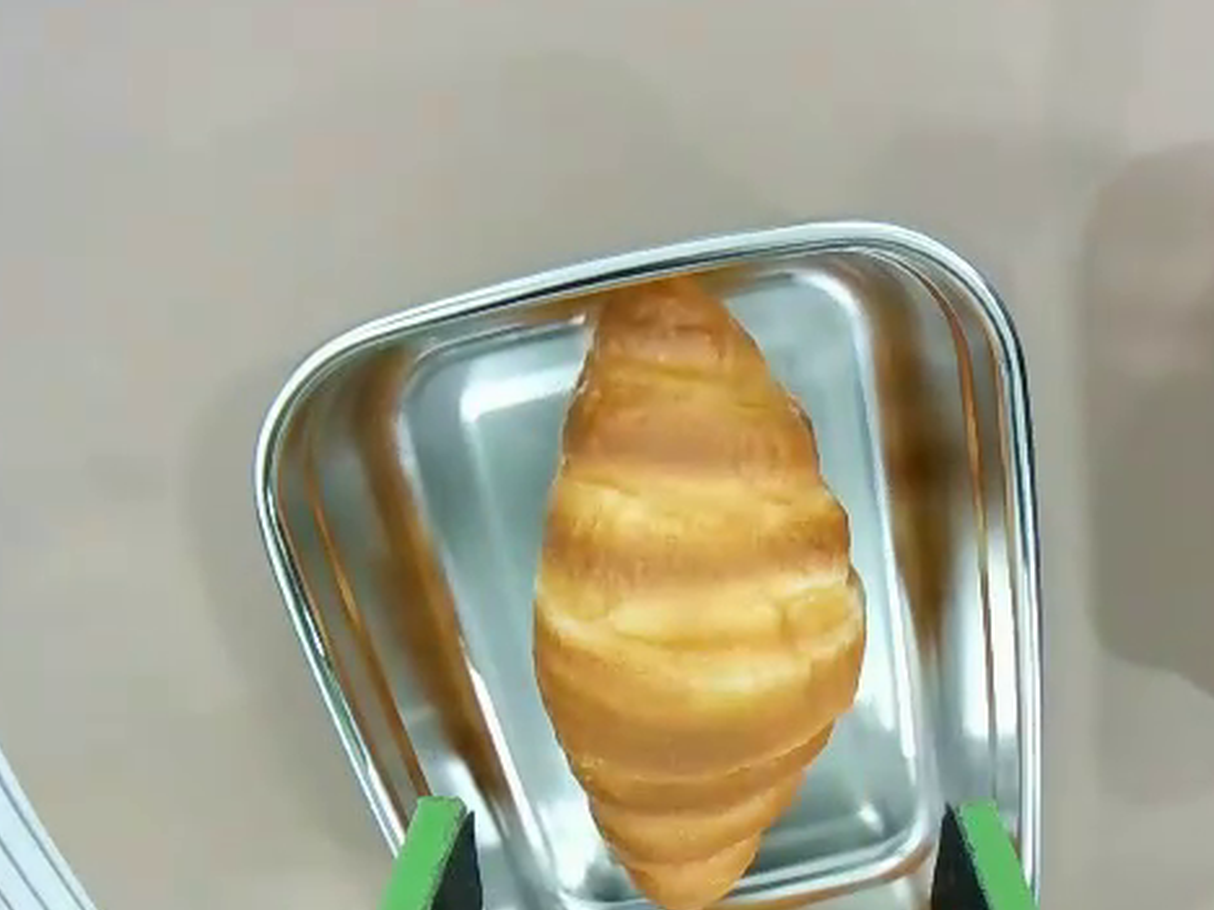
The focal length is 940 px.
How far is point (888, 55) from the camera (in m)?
0.174
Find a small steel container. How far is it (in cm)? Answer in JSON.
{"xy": [294, 444], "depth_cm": 14.5}
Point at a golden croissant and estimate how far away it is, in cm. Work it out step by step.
Pixel: (696, 613)
Edge pixels: (535, 596), (862, 596)
Span in the image = 862 - 535 = 327 px
Physical span ~ 6.2 cm
Distance = focal length * physical span / span in the image = 940 * 6.2 / 327 = 17.8 cm
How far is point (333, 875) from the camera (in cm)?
24.3
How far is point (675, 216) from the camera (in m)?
0.184
